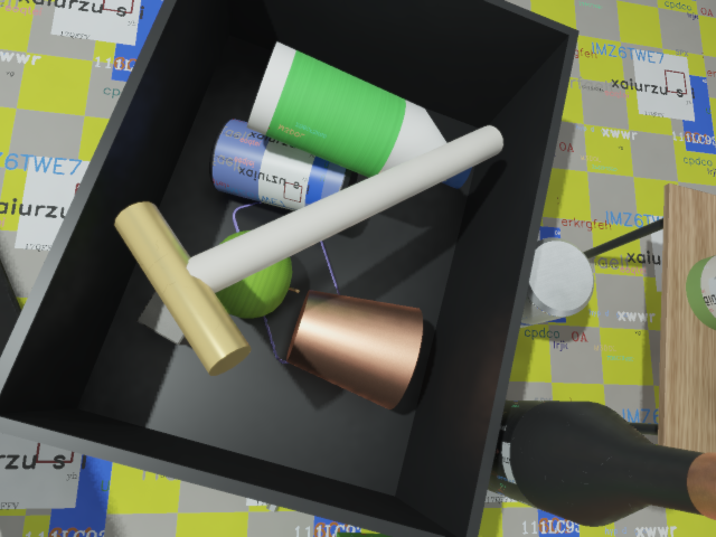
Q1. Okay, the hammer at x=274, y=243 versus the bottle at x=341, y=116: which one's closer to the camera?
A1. The hammer.

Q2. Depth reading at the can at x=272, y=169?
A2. ~47.3 cm.

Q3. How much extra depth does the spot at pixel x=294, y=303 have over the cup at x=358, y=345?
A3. ~7.4 cm.

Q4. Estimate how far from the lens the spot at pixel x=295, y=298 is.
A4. ~51.7 cm.

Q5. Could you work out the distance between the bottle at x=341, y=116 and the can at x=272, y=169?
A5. ~9.1 cm.

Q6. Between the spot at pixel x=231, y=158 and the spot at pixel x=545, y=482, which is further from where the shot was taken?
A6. The spot at pixel x=231, y=158.

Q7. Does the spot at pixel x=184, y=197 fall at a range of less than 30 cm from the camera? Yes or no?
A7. No.

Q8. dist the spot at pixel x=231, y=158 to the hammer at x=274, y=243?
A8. ~16.3 cm.

